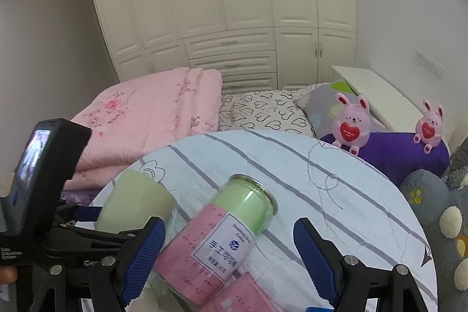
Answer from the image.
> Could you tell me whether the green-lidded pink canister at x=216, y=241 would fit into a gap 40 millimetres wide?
no
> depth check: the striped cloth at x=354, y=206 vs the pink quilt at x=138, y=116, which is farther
the pink quilt
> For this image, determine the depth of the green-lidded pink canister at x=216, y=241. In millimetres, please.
165 millimetres
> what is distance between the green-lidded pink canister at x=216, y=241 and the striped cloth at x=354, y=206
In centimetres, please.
18.5 centimetres
